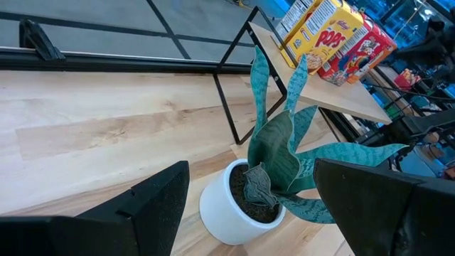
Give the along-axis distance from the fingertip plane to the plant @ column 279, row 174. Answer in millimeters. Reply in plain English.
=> In the gripper's forward direction, the gap from the tips to the plant @ column 279, row 174 measures 94 mm.
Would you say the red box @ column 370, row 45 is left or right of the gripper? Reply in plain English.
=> Measured against the claw, the red box @ column 370, row 45 lies right.
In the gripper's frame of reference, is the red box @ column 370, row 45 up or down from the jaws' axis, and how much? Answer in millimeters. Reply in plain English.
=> The up/down move of the end effector in its own frame that lines it up with the red box @ column 370, row 45 is 57 mm up.
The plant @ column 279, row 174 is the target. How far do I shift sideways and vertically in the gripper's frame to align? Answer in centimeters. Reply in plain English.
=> The in-plane displacement from the gripper axis to the plant @ column 279, row 174 amounts to 3.6 cm to the right and 5.9 cm down.
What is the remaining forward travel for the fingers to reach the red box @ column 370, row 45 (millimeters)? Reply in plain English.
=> The approach-axis offset between the TCP and the red box @ column 370, row 45 is 342 mm.
